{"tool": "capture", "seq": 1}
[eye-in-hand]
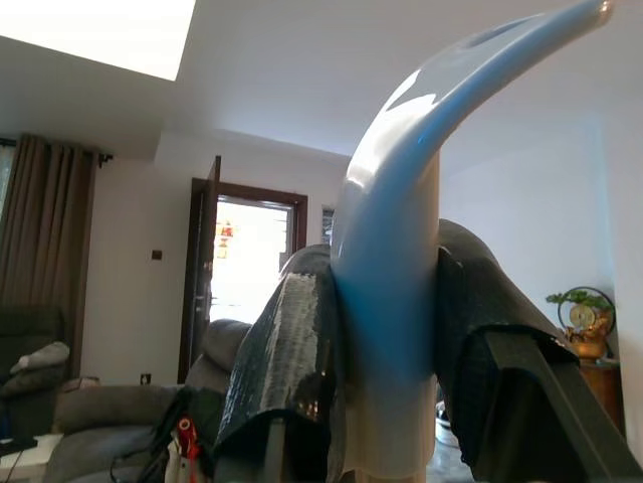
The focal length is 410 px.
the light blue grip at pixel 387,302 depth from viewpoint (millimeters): 75
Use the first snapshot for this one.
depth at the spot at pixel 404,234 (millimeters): 70
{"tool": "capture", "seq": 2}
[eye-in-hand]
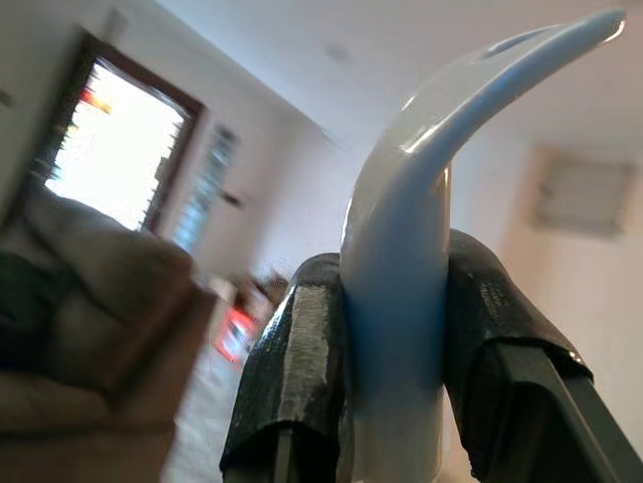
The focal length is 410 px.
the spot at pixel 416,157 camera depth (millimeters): 66
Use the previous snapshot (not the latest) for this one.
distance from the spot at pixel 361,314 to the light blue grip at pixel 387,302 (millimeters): 5
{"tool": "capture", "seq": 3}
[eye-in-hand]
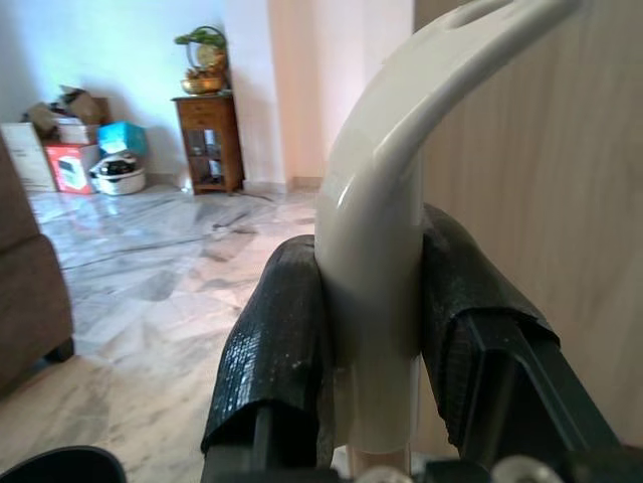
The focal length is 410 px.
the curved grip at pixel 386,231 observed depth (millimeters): 66
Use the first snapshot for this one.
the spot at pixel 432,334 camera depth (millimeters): 79
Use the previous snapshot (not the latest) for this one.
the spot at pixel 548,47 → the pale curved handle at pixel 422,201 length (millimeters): 32
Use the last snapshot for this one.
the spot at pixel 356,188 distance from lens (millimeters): 65
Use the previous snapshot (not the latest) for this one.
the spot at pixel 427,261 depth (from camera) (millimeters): 70
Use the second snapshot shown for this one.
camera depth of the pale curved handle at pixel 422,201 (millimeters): 67
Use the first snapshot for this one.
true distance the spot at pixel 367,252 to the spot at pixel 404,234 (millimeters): 7
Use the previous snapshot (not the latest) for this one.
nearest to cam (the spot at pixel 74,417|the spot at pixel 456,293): spot at pixel 456,293
